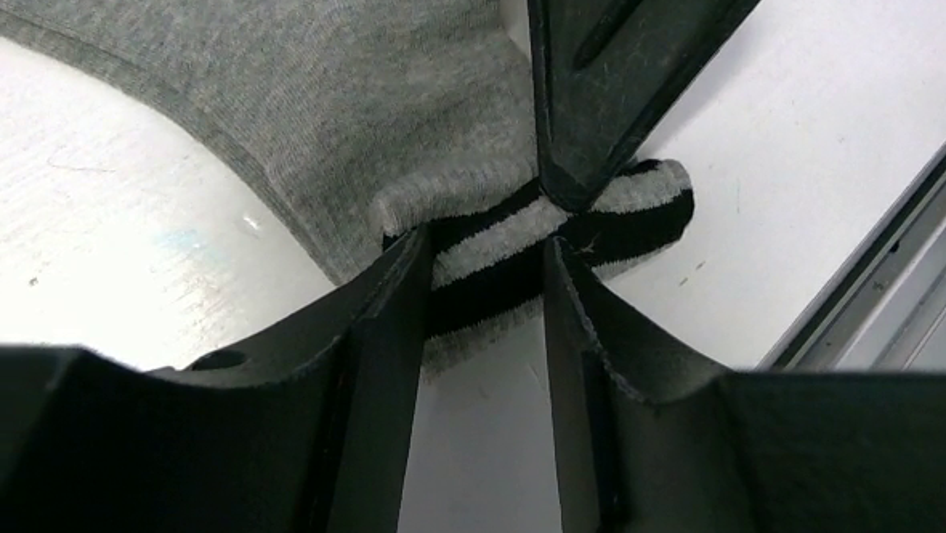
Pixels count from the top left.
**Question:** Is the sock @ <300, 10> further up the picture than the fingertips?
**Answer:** Yes.

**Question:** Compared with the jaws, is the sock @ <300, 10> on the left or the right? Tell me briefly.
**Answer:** Horizontally, the sock @ <300, 10> is offset from the gripper to the left.

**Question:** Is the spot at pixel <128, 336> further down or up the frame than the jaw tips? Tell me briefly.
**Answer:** In the frame, the spot at pixel <128, 336> appears further down.

